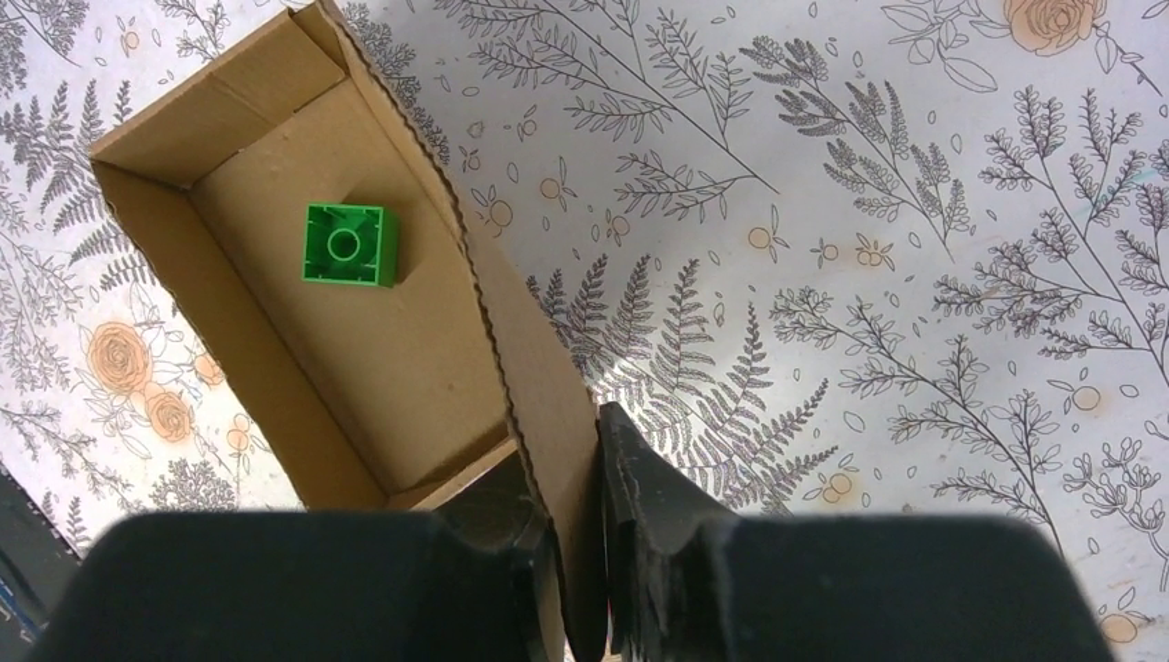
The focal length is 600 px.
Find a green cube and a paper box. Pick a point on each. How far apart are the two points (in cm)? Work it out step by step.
Green cube: pixel (348, 244), depth ≈ 25.3 cm
Paper box: pixel (415, 359), depth ≈ 26.6 cm
Offset across the image ≈ 5.5 cm
Depth offset = 26.6 - 25.3 = 1.3 cm
Total distance = √(offset across the image² + depth offset²) = √(5.5² + 1.3²) = 5.7 cm
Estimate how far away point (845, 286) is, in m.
0.233
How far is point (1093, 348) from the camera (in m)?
0.218
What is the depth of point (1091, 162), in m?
0.210
